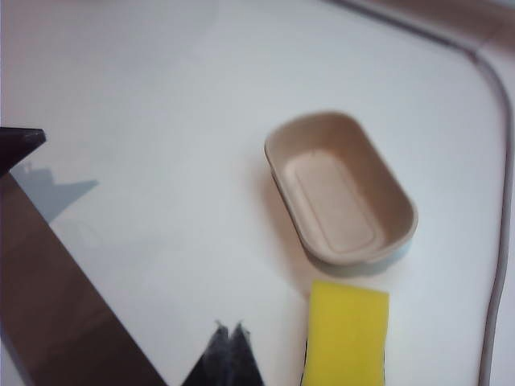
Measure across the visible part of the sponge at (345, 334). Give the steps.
Physical size: about 6.2 cm
Edge pixels: (308, 332), (385, 338)
Size in the image = sqrt((385 - 308)^2 + (338 - 332)^2) = 77 px
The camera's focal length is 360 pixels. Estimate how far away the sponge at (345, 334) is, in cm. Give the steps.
Distance = focal length * physical size / size in the image = 360 * 6.2 / 77 = 29.0 cm
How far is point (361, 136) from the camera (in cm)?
39.9
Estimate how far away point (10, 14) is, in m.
0.814
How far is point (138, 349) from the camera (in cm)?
35.0
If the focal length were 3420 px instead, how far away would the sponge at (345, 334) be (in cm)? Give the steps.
Distance = focal length * physical size / size in the image = 3420 * 6.2 / 77 = 275.4 cm
